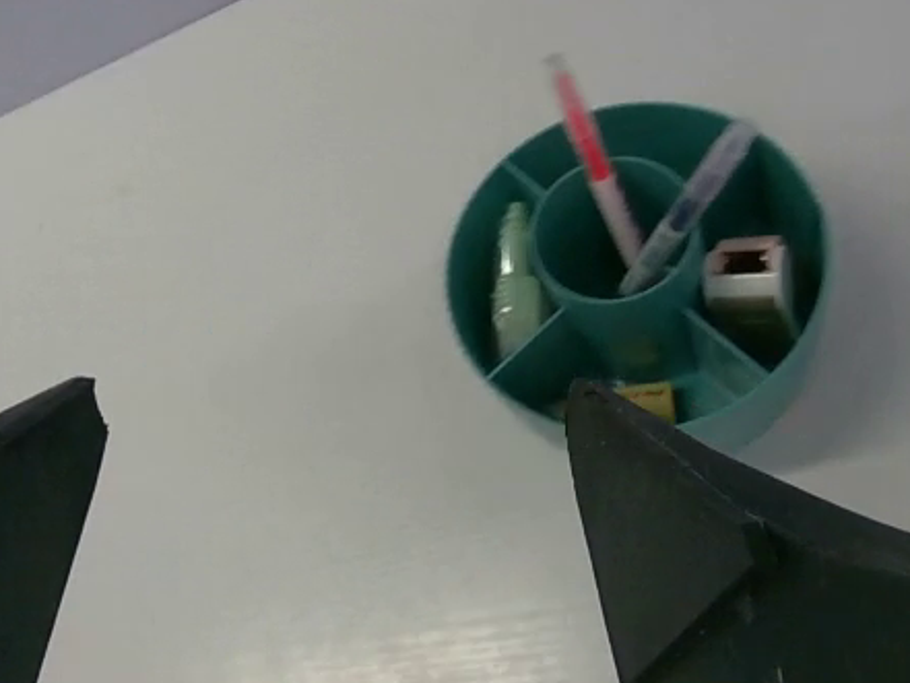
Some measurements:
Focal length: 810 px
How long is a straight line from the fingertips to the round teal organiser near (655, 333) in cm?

20.7 centimetres.

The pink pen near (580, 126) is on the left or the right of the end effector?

Right.

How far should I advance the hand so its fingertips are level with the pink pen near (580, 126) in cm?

16.3 centimetres.

